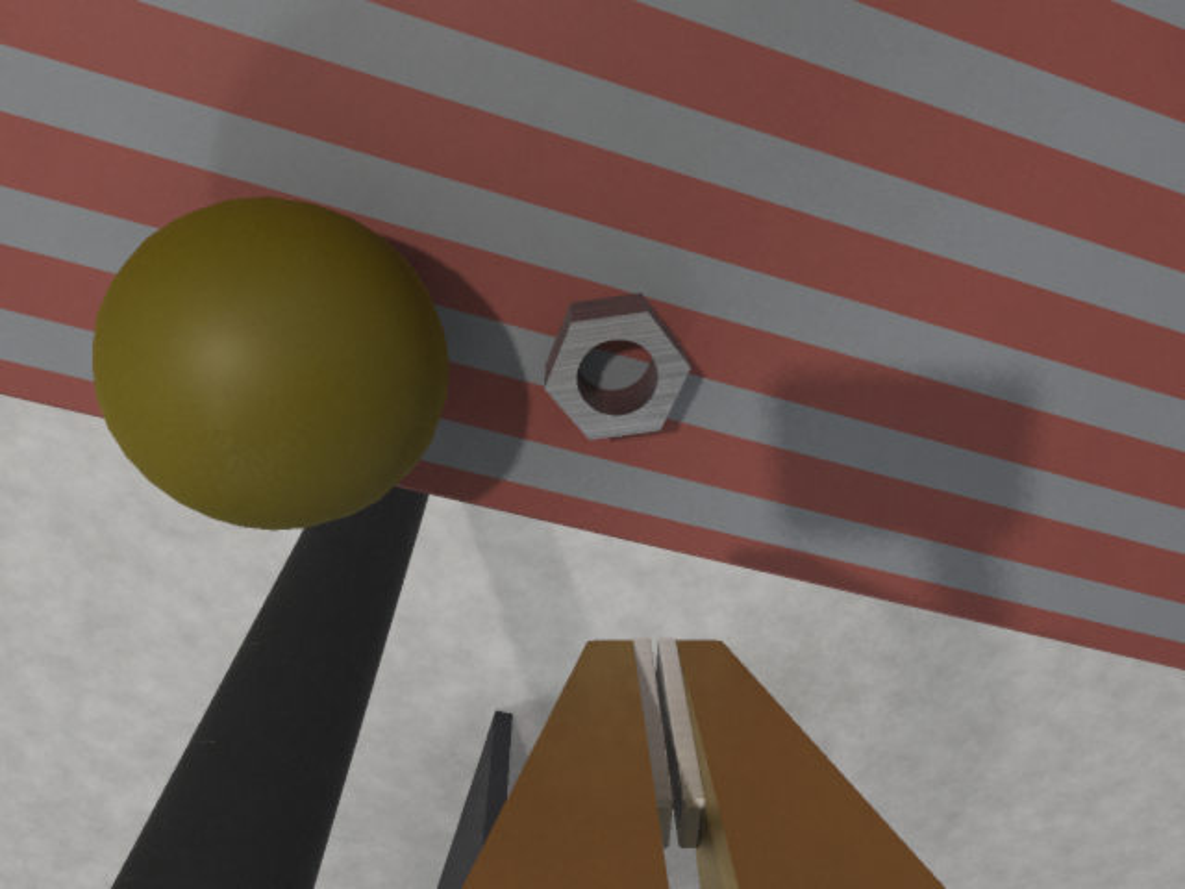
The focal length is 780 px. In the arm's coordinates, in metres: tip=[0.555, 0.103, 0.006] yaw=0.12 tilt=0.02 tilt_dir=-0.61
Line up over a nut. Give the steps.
Nut: pixel (624, 402)
Going straight down, the gripper lands at: (608, 374)
Offset right in the picture ~ 0.004 m
Offset up in the picture ~ -0.003 m
Picture right, in the arm's axes = (cos(yaw), sin(yaw)) = (cos(0.12), sin(0.12)) = (0.993, 0.120)
Picture up, in the arm's axes = (-sin(yaw), cos(yaw)) = (-0.120, 0.993)
Move = offset right * picture right + offset up * picture up = 0.004 * (0.993, 0.120) + (-0.003) * (-0.120, 0.993) = (0.004, -0.002) m
Target = tip + move = (0.555, 0.103) + (0.004, -0.002) = (0.559, 0.101) m
Length of the move = sqrt(0.004**2 + (-0.002)**2) = 0.004 m
Lined up to begin with (within 0.02 m)? 0.004 < 0.02, so yes
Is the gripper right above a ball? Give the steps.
Ball: pixel (269, 363)
Going straight down, the gripper lands at: (608, 374)
Offset right in the picture ~ -0.052 m
Offset up in the picture ~ 0.022 m
Picture right, in the arm's axes = (cos(yaw), sin(yaw)) = (cos(0.12), sin(0.12)) = (0.993, 0.120)
Picture up, in the arm's axes = (-sin(yaw), cos(yaw)) = (-0.120, 0.993)
Move = offset right * picture right + offset up * picture up = -0.052 * (0.993, 0.120) + 0.022 * (-0.120, 0.993) = (-0.054, 0.016) m
Target = tip + move = (0.555, 0.103) + (-0.054, 0.016) = (0.501, 0.119) m
Length of the move = sqrt((-0.054)**2 + 0.016**2) = 0.056 m
Lined up (within 0.02 m)? 0.056 >= 0.02, so no
